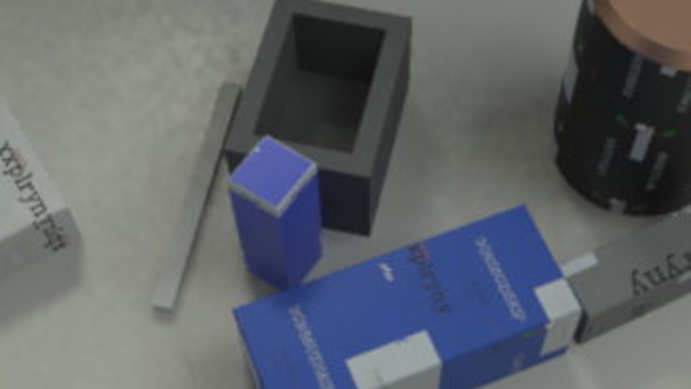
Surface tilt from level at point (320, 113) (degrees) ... 0°
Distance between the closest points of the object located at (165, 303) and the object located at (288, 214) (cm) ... 2.4 cm
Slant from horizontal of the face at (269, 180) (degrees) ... 0°
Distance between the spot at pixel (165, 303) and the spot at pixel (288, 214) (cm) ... 7.6 cm
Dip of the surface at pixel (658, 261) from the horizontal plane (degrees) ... 0°
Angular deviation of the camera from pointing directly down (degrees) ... 31°
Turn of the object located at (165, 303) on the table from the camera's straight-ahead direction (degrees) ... 14°
